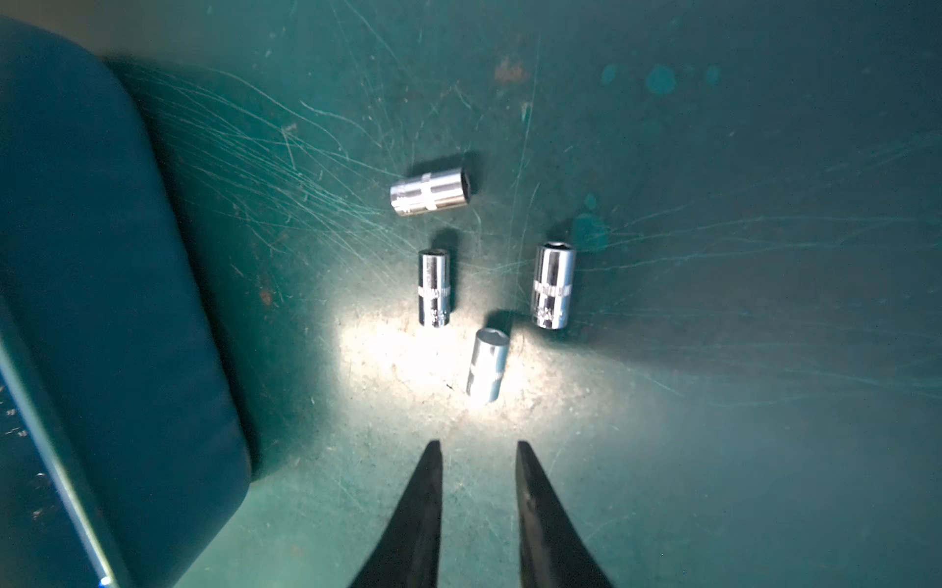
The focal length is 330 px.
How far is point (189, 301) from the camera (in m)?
0.140
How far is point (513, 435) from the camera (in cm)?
13.7
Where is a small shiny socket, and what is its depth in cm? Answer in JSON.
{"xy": [551, 299], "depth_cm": 10.9}
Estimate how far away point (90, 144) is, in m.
0.110
